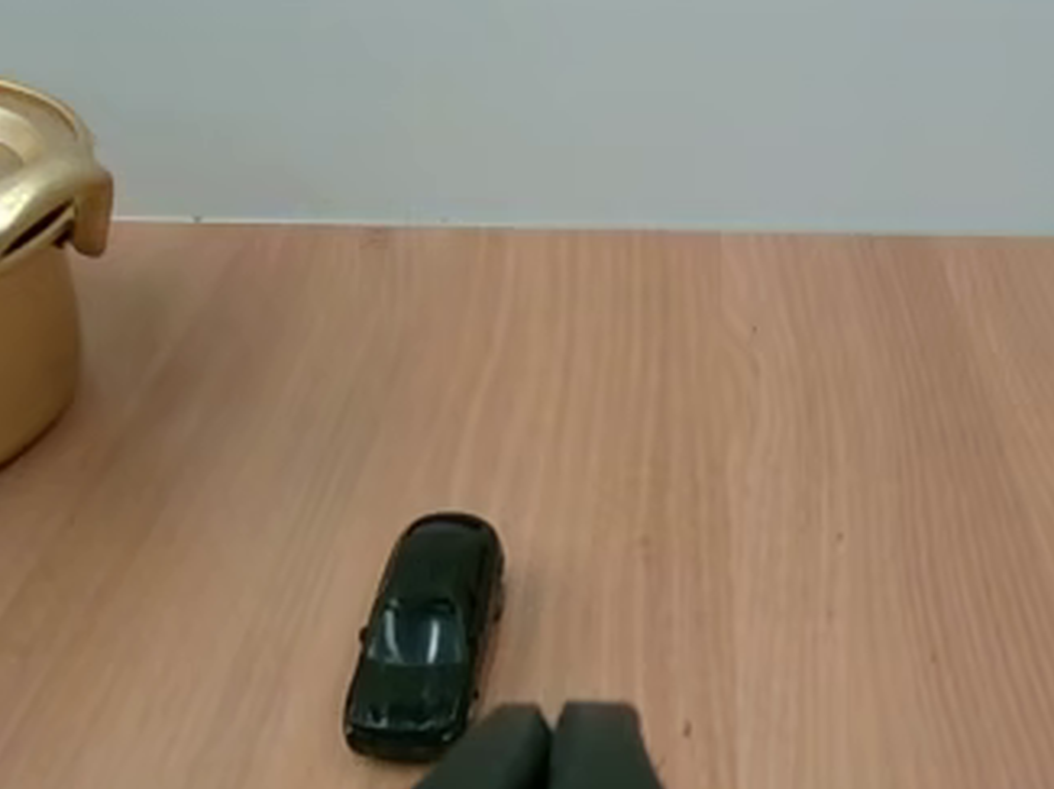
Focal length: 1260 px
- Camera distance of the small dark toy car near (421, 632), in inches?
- 11.0 inches.
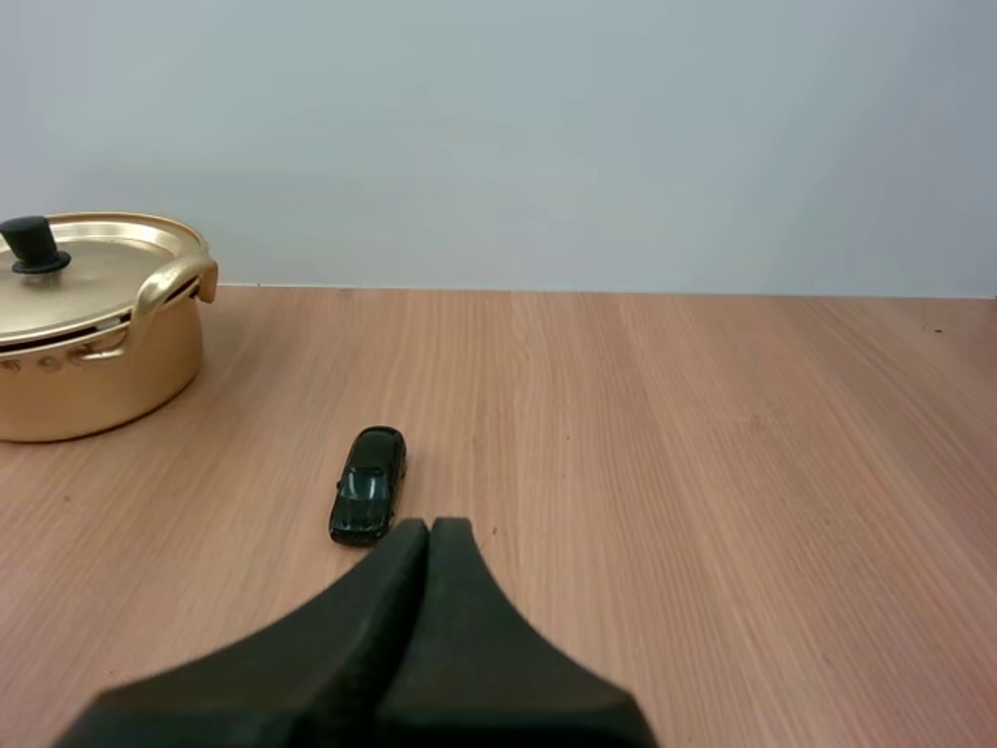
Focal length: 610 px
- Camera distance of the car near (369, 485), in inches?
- 10.9 inches.
